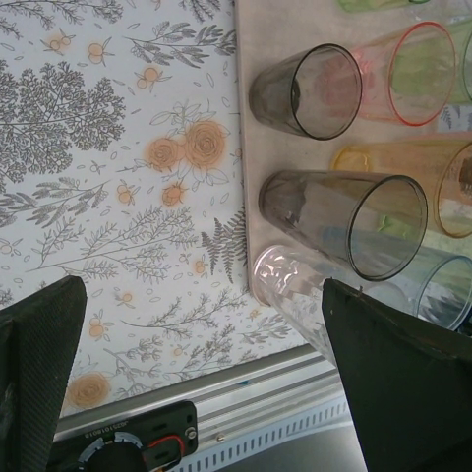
1. Along the gripper's forward direction, how far do the fingertips have left to the tray at [275, 29] (centimeters)? Leave out the unit.
29.8
2. Is the robot's tool lined up with the tray at [275, 29], allowing 3 cm of error? True or false?
False.
